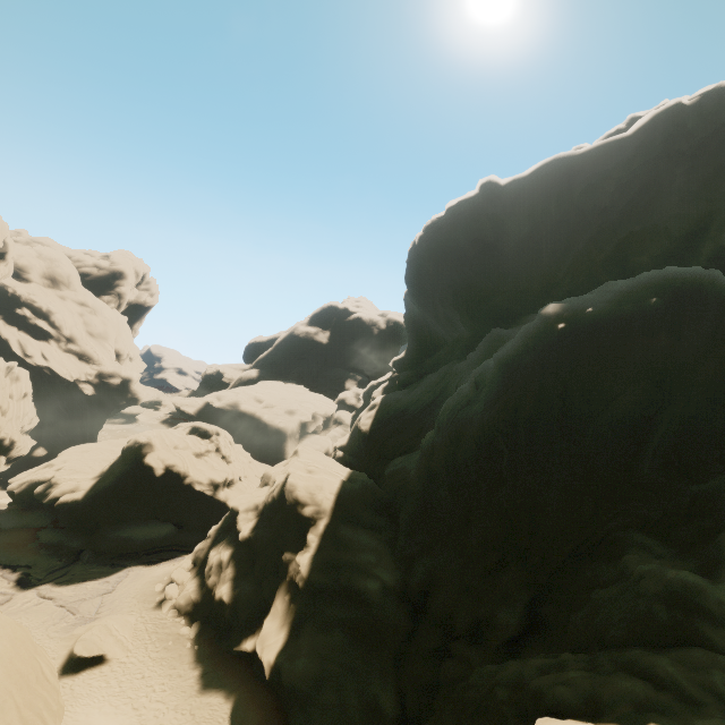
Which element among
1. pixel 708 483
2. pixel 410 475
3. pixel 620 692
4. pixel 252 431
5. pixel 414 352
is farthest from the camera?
pixel 252 431

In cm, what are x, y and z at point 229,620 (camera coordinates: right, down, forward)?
(-932, 1805, 2539)

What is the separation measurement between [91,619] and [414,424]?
3154 cm

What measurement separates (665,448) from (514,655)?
12.8m

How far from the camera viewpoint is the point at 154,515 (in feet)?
134

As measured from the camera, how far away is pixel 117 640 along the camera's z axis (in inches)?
969

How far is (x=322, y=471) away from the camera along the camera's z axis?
33281 millimetres

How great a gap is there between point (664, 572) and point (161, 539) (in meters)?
41.3

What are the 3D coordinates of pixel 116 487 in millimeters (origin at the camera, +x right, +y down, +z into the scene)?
(-26402, 13413, 38844)

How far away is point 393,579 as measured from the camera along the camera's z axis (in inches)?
961

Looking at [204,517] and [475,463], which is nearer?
[475,463]

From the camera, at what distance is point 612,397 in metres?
19.6

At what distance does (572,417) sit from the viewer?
1977 centimetres

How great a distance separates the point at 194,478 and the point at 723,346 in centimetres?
4518

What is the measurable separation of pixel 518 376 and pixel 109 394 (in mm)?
74972

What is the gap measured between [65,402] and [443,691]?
73.5 metres

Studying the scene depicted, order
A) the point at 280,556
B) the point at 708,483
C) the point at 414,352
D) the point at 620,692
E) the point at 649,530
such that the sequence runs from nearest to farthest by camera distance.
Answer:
1. the point at 620,692
2. the point at 708,483
3. the point at 649,530
4. the point at 280,556
5. the point at 414,352

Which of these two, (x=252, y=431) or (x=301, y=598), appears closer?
(x=301, y=598)

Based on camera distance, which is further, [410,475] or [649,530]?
[410,475]

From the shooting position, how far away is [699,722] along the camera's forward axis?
8.85 m

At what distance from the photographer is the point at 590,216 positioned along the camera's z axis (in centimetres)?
3419

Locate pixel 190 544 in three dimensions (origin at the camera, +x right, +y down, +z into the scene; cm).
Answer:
(-1846, 1956, 3900)

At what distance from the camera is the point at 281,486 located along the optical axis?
32188mm
